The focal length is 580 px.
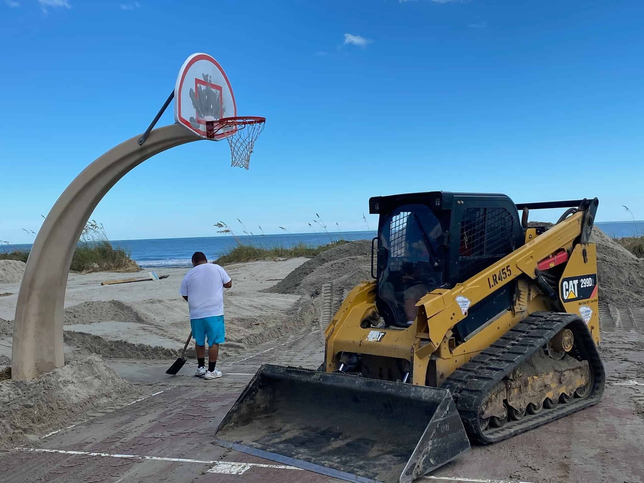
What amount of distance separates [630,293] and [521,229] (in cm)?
755

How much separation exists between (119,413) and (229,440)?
5.43ft

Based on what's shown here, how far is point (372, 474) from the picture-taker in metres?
3.99

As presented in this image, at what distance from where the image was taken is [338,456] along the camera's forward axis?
14.1 feet

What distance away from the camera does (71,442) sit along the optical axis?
5082mm

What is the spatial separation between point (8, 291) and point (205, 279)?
10928 mm

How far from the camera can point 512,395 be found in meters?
5.00

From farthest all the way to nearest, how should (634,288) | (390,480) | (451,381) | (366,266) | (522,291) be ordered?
(366,266)
(634,288)
(522,291)
(451,381)
(390,480)

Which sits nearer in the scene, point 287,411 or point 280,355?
point 287,411

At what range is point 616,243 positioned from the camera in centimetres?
1658

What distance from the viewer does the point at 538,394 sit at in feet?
17.3

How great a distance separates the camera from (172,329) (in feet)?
33.0

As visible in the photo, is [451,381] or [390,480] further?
[451,381]

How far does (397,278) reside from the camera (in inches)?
220

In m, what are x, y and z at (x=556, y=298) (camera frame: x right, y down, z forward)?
(2.43, 0.59, 6.01)

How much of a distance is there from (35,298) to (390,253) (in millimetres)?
3693

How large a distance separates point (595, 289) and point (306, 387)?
366 cm

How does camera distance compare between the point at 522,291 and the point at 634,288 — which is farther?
the point at 634,288

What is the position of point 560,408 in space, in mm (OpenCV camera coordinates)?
(2229, 1557, 5406)

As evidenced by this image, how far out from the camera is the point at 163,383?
23.4ft

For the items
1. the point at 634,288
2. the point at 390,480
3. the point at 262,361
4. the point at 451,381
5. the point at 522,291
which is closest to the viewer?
the point at 390,480

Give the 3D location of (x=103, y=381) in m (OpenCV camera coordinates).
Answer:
(-2.40, 1.54, 6.37)

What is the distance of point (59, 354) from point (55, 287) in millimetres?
725
